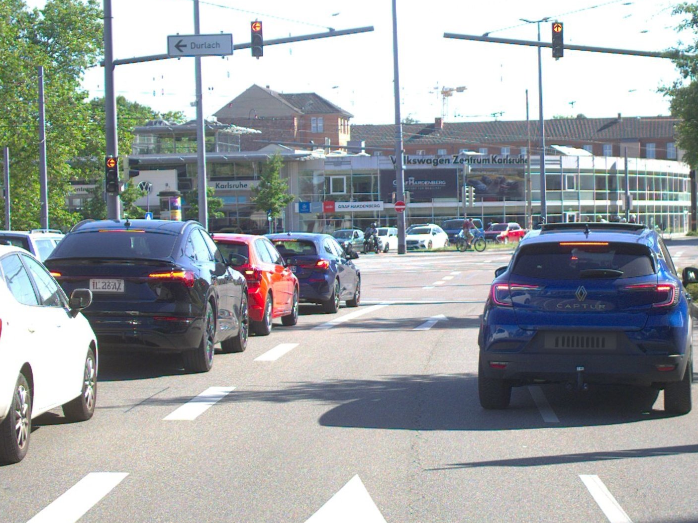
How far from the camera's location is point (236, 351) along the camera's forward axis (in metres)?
21.0

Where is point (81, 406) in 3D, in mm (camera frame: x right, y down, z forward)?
(-2076, 1122, 13296)

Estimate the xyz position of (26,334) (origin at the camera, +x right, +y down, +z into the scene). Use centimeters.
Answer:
(-208, 47, 1104)

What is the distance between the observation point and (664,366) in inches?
534

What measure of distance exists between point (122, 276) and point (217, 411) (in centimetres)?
343

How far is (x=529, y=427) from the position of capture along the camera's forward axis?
13.4 metres

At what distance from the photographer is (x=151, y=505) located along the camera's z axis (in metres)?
9.60

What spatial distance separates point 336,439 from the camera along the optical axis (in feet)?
40.9

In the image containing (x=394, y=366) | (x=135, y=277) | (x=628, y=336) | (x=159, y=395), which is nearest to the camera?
(x=628, y=336)

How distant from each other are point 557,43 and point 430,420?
26229 mm

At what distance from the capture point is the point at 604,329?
44.7ft

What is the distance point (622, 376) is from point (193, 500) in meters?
4.87

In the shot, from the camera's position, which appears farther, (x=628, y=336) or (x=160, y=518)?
(x=628, y=336)

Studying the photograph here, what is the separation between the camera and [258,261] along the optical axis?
65.8ft

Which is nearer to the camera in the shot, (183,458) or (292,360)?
(183,458)

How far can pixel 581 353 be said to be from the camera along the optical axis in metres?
13.7

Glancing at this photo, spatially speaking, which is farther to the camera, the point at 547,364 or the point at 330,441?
the point at 547,364

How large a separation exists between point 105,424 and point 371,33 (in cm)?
2648

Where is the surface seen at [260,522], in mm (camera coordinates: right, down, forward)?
(-465, 1372, 9010)

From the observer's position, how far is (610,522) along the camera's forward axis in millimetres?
9024

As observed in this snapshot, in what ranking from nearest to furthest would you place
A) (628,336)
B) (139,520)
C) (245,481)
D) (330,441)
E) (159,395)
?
(139,520), (245,481), (330,441), (628,336), (159,395)

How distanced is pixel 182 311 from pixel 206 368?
1.01 m

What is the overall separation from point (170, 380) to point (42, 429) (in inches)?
231
